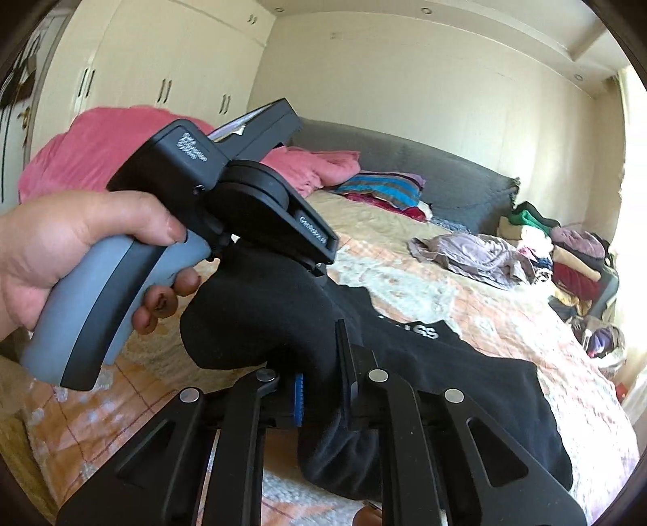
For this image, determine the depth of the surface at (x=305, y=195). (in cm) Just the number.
127.8
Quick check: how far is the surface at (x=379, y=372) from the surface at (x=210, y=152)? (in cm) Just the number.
11.0
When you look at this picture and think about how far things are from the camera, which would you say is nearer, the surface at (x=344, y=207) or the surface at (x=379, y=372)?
surface at (x=379, y=372)
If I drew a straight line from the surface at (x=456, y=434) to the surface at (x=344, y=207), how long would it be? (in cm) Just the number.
126.6
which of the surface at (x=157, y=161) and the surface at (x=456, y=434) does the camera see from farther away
surface at (x=157, y=161)
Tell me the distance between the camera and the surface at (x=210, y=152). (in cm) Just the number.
9.1
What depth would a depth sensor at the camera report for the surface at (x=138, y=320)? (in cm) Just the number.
9.0
